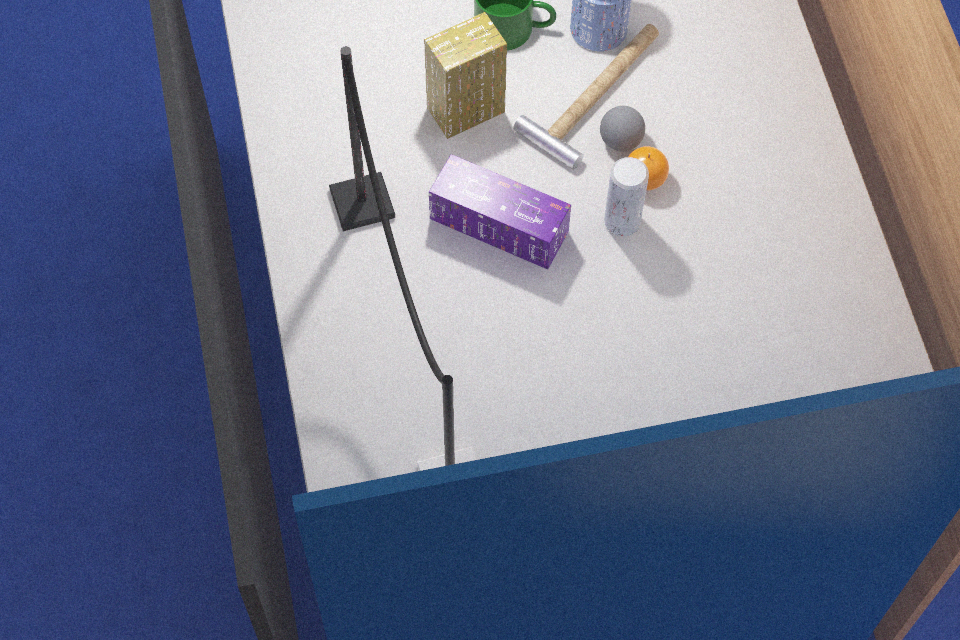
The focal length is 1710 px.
How far off is the can @ (626, 196) from whoever took this picture? Reply in plain English.
Answer:
The scene depth at the can @ (626, 196) is 2.35 meters.
Compute the depth of the mug @ (514, 18) in camera coordinates. Reply in plain English.
Answer:
By my estimate, the mug @ (514, 18) is 2.54 meters from the camera.
Tell me the distance from the camera to the box @ (499, 211). Reply in plain English.
Answer:
In camera coordinates, the box @ (499, 211) has a depth of 2.38 meters.
